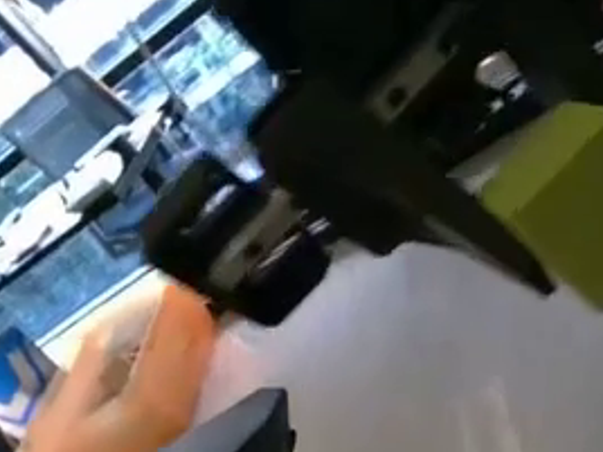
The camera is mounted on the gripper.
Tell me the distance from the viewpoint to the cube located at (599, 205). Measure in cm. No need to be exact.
Around 14 cm.
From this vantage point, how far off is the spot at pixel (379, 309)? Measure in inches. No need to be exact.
Depth: 21 in.
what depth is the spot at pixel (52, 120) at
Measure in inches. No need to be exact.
The spot at pixel (52, 120) sits about 128 in away.
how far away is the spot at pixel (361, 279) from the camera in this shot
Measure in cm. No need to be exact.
It's about 57 cm away.
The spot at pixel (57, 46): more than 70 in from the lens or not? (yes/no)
Yes
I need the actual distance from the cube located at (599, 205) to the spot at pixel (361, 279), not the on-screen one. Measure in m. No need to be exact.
0.44 m or so.
